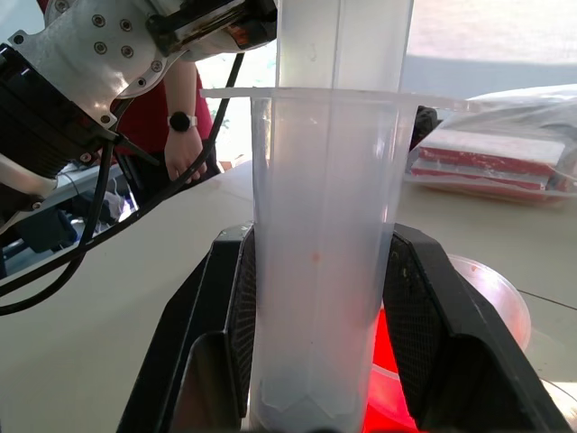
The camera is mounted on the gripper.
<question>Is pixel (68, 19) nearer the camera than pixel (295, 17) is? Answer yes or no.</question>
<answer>No.</answer>
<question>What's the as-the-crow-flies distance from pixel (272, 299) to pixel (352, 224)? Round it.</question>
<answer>3cm.</answer>
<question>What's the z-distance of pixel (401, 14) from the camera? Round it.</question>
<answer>7cm.</answer>
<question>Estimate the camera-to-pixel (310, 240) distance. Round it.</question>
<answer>8cm.</answer>
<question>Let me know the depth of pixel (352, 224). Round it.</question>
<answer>8cm.</answer>
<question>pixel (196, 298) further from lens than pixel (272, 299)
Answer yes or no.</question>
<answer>No.</answer>
